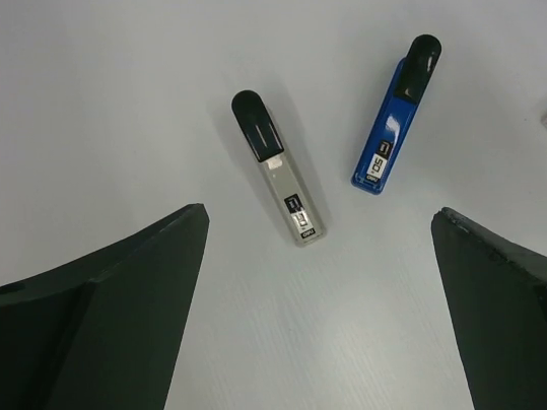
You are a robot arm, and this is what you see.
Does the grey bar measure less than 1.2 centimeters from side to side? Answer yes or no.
no

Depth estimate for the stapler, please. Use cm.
roughly 35.7 centimeters

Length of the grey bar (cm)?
roughly 14.4 centimeters

